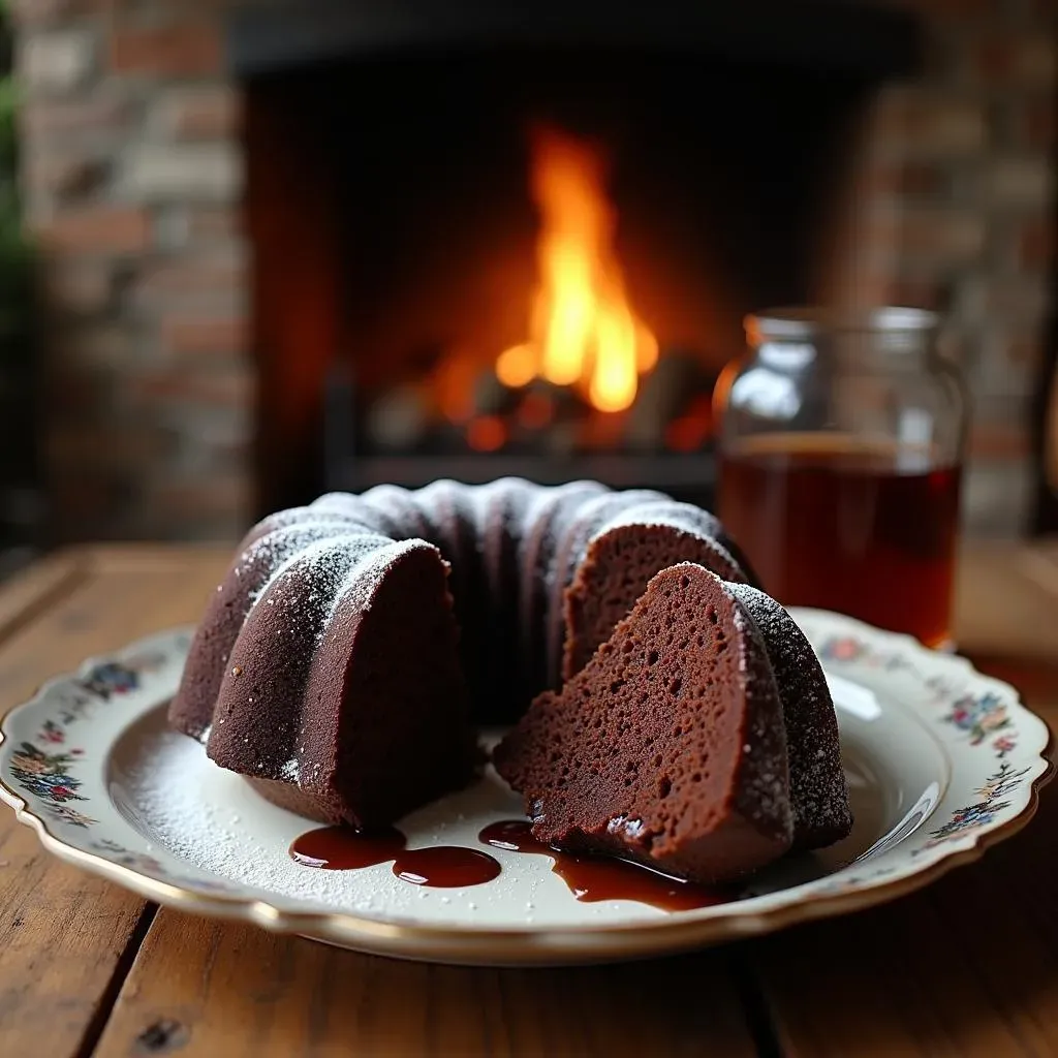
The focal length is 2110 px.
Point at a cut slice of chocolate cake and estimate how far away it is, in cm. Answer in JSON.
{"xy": [664, 741], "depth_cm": 62.8}
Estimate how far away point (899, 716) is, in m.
0.744
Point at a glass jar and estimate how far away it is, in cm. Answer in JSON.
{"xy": [847, 464], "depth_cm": 86.4}
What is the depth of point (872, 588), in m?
0.863
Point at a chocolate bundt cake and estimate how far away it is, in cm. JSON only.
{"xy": [414, 631], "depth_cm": 70.8}
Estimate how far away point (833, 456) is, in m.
0.871
